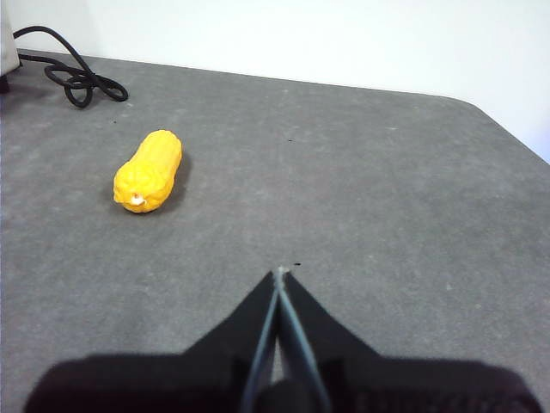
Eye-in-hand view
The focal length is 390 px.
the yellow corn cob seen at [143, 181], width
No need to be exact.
It's about 0.05 m across.

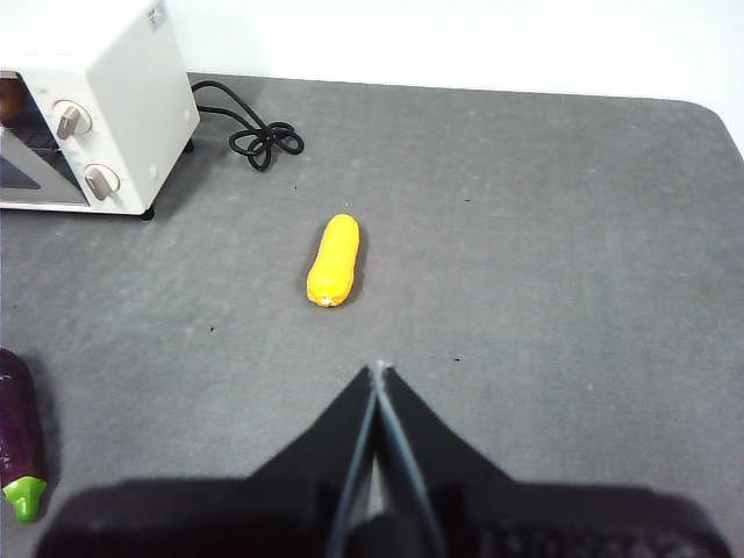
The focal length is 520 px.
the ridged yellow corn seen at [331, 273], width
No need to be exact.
It's about 0.04 m across.

